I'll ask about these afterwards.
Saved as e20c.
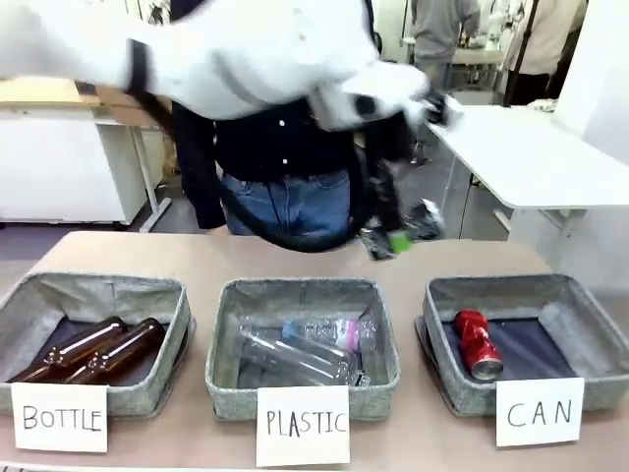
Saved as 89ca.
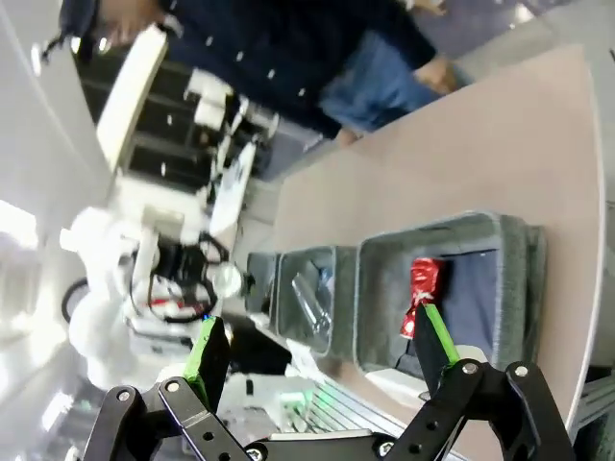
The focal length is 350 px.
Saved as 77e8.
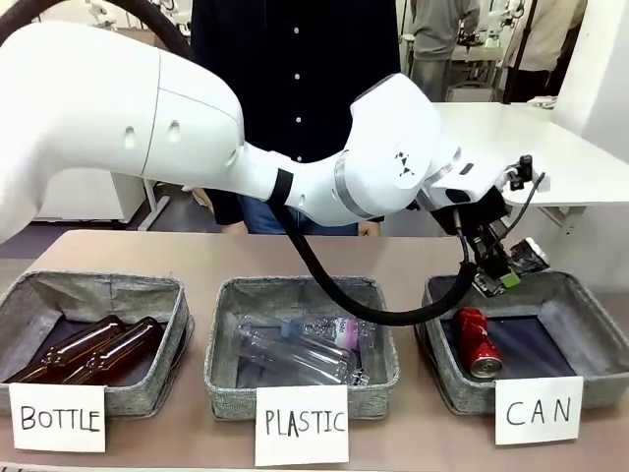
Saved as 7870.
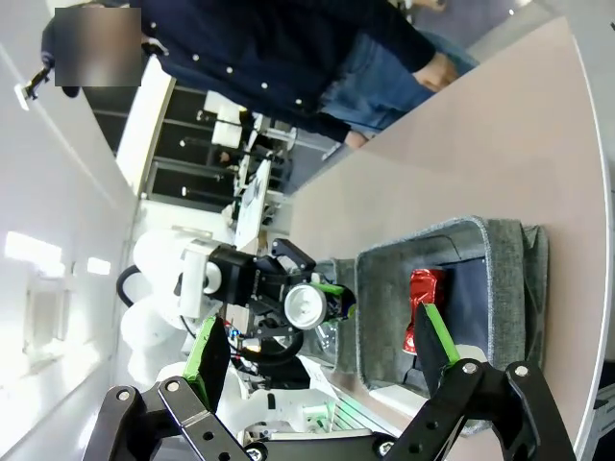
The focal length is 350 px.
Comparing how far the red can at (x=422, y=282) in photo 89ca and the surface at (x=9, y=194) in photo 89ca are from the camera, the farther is the surface at (x=9, y=194) in photo 89ca.
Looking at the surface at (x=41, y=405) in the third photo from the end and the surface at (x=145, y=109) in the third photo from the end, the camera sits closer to the surface at (x=41, y=405) in the third photo from the end.
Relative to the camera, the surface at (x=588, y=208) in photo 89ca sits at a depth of 12.6 inches.
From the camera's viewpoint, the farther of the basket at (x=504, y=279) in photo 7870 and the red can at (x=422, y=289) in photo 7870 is the red can.
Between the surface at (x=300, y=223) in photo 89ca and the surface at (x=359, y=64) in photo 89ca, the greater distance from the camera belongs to the surface at (x=300, y=223) in photo 89ca.
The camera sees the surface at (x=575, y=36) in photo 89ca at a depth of 39.5 inches.
